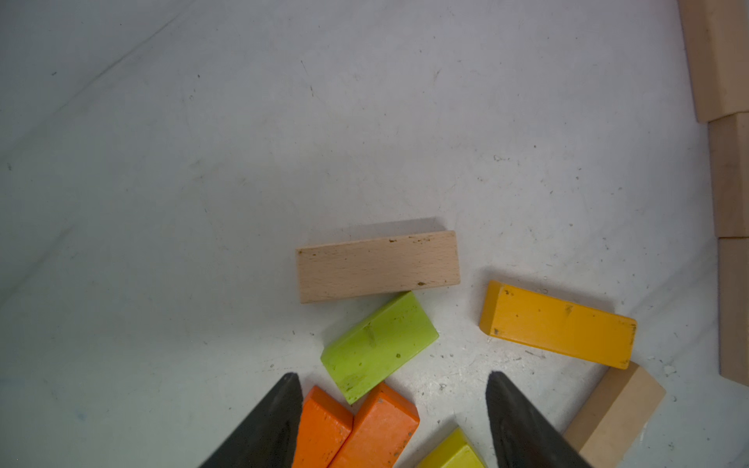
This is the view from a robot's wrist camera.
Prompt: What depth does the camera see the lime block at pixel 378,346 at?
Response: Its depth is about 14.5 cm.

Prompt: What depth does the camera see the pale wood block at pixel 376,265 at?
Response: Its depth is about 14.5 cm.

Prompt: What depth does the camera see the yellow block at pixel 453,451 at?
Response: Its depth is about 15.0 cm.

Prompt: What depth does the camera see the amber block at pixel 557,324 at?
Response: Its depth is about 15.4 cm.

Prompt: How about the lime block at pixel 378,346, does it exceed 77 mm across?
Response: No.

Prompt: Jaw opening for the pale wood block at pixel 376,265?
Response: It measures about 2.8 cm.

